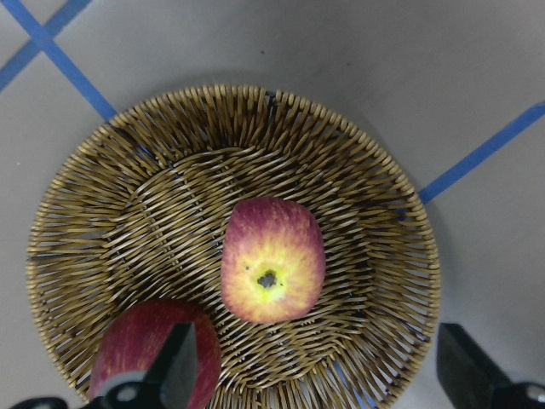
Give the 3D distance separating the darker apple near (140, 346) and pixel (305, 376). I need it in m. Roughly 0.114 metres.
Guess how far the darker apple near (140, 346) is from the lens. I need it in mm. Estimated at 200 millimetres.
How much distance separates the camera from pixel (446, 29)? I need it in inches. I'd say 8.8 inches.
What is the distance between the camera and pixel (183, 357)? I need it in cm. Depth: 13.1 centimetres.
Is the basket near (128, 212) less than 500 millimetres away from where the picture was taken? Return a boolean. True
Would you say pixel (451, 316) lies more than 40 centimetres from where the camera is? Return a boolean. False
